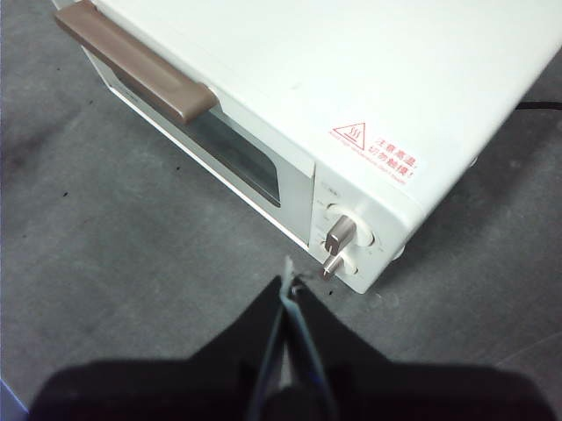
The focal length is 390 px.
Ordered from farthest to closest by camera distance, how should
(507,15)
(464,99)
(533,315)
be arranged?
(533,315) > (507,15) > (464,99)

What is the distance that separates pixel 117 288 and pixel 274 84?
0.876 feet

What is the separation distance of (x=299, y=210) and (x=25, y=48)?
1.497ft

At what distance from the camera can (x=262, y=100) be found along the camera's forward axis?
0.760ft

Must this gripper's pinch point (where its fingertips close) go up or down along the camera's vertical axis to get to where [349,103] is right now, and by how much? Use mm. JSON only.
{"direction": "up", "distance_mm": 87}

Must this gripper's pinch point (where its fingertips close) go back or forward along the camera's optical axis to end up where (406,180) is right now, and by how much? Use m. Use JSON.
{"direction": "forward", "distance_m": 0.074}

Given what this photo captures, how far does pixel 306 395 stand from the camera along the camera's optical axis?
0.090 meters

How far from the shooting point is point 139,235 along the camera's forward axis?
409 mm

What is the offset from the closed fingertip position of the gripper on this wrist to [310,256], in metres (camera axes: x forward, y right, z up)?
(0.267, 0.023, -0.022)

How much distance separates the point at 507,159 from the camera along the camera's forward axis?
442mm

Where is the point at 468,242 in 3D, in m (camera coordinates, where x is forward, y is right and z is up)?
(0.404, 0.183, -0.034)

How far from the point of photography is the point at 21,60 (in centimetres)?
50.6

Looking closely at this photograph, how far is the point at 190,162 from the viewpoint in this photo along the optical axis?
0.444m

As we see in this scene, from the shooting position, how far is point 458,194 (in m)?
0.425

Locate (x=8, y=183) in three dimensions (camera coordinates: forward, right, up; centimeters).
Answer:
(43.4, -30.5, 2.8)

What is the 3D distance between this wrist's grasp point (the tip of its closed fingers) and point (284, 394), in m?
0.039

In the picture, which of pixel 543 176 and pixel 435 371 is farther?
pixel 543 176

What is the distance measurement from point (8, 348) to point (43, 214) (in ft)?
0.442

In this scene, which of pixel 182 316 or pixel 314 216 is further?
pixel 182 316

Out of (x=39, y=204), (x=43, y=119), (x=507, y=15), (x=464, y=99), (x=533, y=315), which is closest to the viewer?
(x=464, y=99)

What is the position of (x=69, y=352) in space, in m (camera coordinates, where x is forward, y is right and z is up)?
(0.364, -0.200, -0.131)

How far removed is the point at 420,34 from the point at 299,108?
3.66 inches

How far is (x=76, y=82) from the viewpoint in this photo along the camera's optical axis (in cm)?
49.0

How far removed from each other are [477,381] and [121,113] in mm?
492

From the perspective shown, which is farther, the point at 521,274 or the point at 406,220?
the point at 521,274

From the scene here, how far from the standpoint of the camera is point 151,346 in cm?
36.6

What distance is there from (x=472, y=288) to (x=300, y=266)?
6.61 inches
